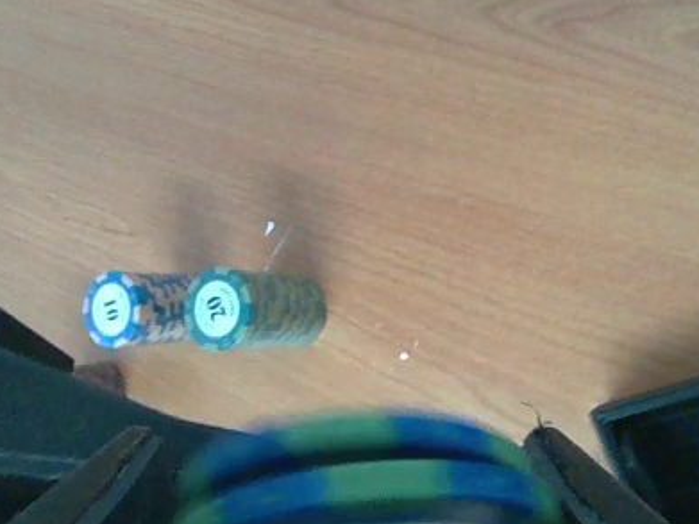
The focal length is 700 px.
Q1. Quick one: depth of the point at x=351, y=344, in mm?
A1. About 373 mm.

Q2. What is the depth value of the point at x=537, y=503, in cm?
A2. About 7.2 cm.

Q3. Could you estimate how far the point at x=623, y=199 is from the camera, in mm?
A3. About 313 mm.

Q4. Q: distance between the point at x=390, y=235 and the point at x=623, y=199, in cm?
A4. About 11.4 cm.

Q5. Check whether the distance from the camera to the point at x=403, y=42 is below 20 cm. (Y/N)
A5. N.

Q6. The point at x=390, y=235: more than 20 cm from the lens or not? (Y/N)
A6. Y.

